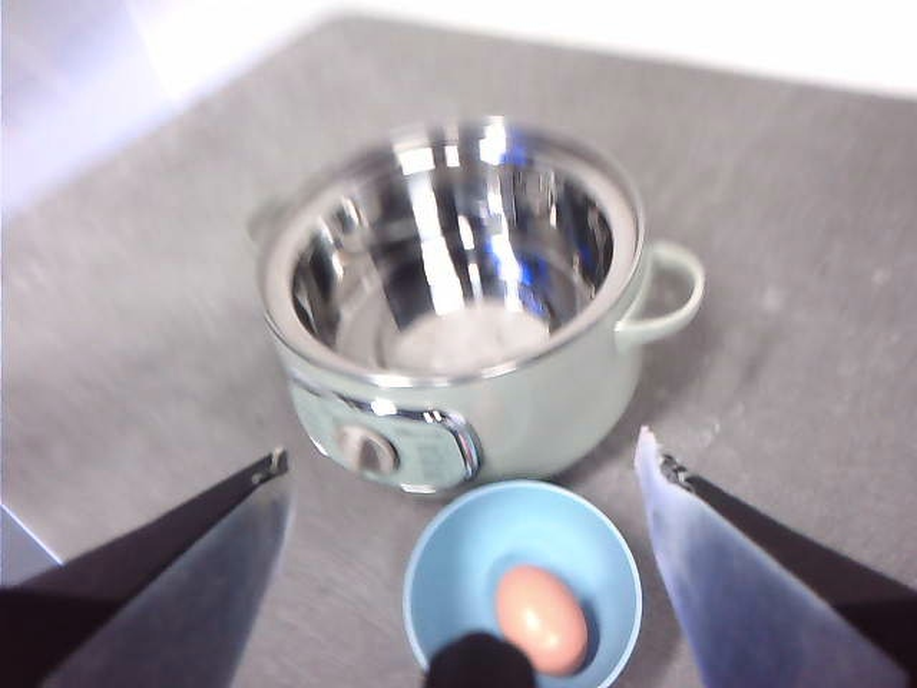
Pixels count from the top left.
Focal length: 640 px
forward gap from fingertips along the gripper's pointing direction to the brown egg located at x=543, y=618 (mm) = 145
the brown egg located at x=543, y=618 left-right relation to gripper = right
vertical aim offset for the bowl located at x=459, y=575, gripper frame (mm; use signs: + is up) = -185
